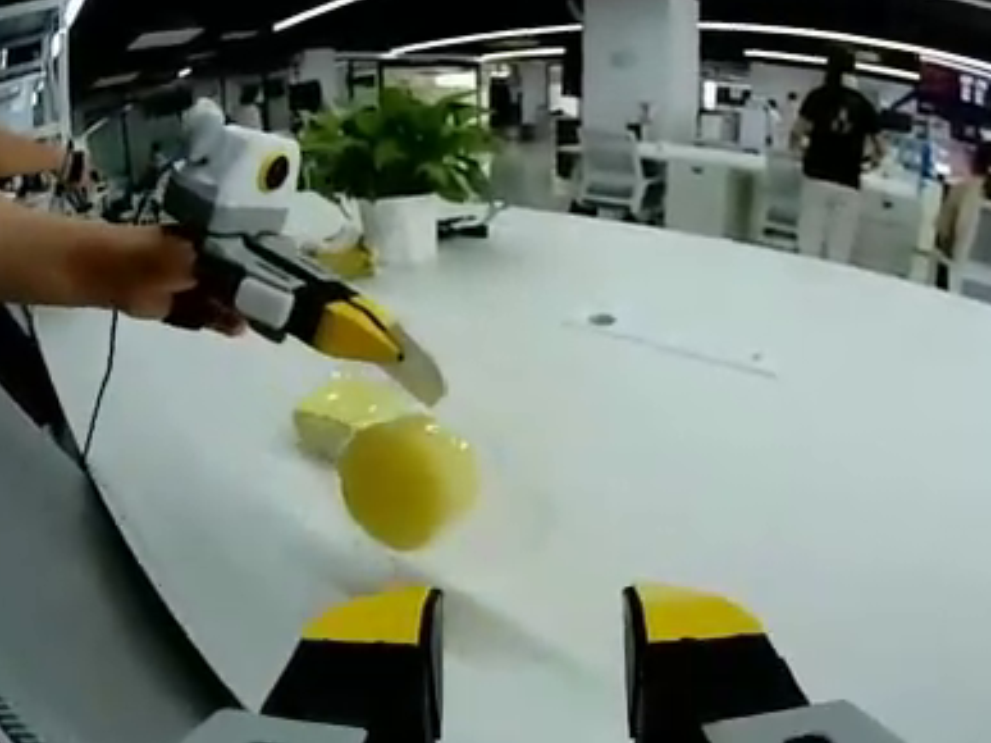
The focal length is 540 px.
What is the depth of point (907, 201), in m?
2.432
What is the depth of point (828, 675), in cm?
24.0
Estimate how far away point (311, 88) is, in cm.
478.8
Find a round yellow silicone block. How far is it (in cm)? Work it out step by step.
Pixel: (405, 470)
Opposite edges: (360, 431), (452, 523)
Apparent size = sqrt((452 - 360)^2 + (523 - 431)^2) = 130 px
Real size ≈ 7.2 cm
Depth = focal length * real size / apparent size = 540 * 7.2 / 130 = 29.9 cm
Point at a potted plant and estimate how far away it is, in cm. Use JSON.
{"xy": [393, 155], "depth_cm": 82.9}
